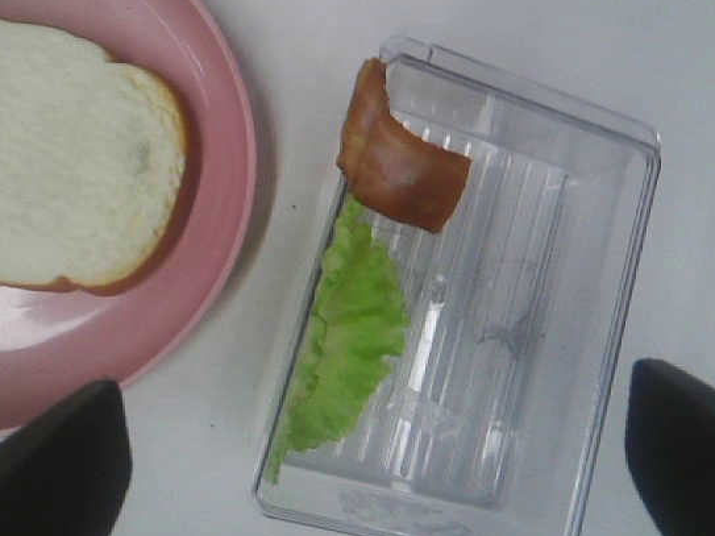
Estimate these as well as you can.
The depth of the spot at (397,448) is 31.1 centimeters.
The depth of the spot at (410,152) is 30.8 centimeters.
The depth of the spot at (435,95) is 28.8 centimeters.
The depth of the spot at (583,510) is 33.0 centimeters.
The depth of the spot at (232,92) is 27.6 centimeters.
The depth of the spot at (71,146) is 25.7 centimeters.
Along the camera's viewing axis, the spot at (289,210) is 30.3 centimeters out.
